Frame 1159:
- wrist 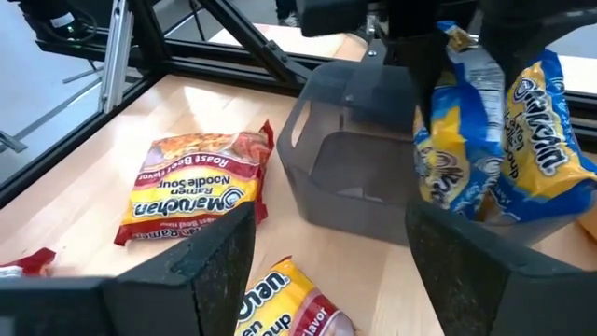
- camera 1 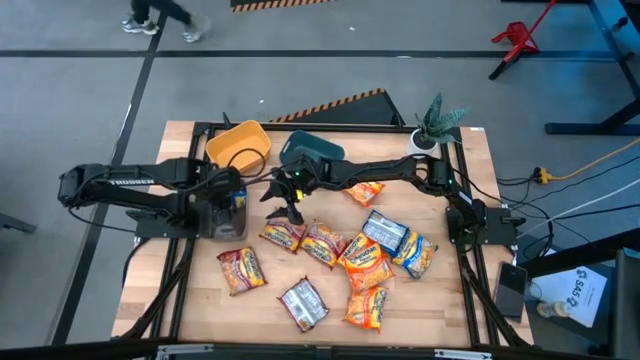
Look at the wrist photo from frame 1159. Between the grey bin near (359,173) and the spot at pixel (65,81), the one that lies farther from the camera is the spot at pixel (65,81).
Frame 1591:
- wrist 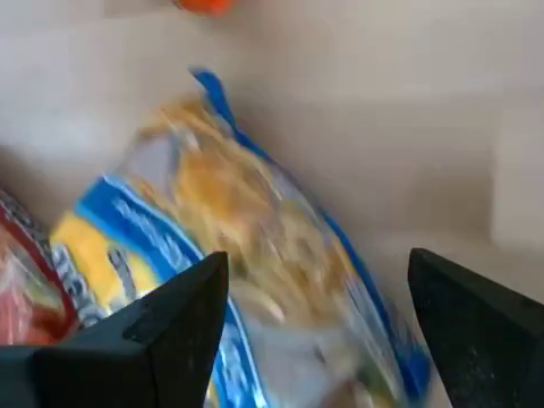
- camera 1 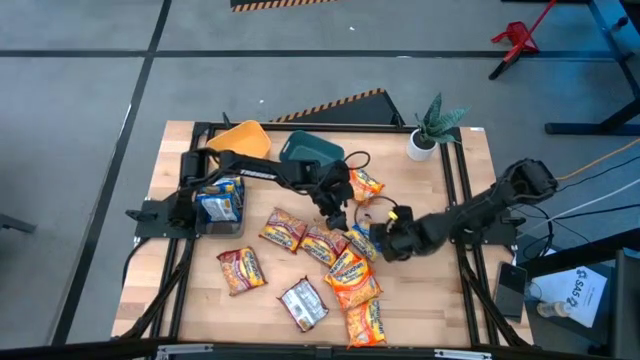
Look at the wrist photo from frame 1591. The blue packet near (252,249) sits 11.4 centimetres from the camera.
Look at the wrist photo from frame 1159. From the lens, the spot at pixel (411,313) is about 21.2 centimetres away.
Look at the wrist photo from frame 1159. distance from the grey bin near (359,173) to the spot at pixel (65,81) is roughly 242.3 centimetres
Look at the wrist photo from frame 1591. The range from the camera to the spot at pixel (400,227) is 12.8 centimetres.
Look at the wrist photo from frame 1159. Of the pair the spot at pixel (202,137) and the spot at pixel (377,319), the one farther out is the spot at pixel (202,137).
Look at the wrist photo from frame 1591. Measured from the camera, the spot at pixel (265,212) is 11.7 centimetres away.
